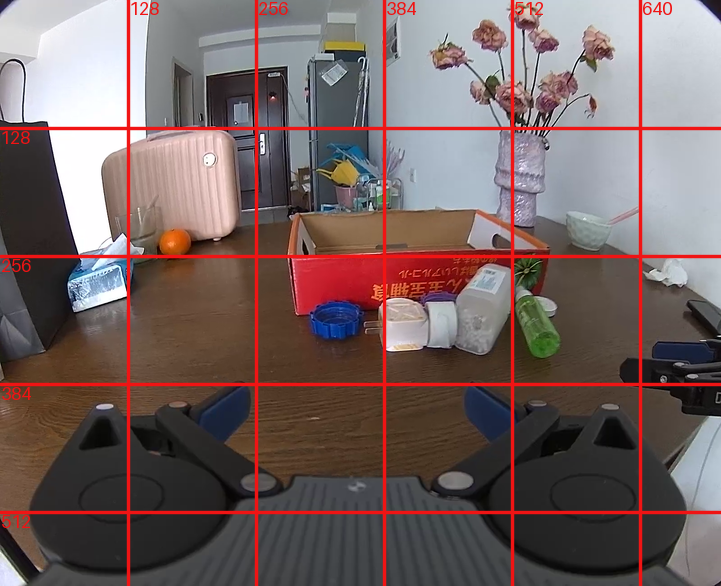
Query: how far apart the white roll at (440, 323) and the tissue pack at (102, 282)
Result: 471 mm
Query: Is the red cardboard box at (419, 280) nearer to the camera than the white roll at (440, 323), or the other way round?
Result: The white roll
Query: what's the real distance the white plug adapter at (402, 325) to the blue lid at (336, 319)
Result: 74 mm
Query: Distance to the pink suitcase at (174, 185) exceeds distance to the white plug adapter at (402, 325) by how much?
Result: 275 mm
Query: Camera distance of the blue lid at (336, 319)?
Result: 344 mm
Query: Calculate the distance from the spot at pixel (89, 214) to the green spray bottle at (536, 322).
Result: 3289 mm
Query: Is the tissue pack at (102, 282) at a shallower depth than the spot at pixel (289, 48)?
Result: Yes
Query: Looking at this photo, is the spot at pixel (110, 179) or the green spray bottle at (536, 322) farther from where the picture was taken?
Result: The spot at pixel (110, 179)
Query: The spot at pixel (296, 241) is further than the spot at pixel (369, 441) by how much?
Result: 186 mm
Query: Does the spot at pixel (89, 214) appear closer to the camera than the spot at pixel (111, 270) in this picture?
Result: No
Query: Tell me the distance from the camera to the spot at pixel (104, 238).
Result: 2333 mm
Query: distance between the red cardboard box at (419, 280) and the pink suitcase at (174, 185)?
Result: 529 mm
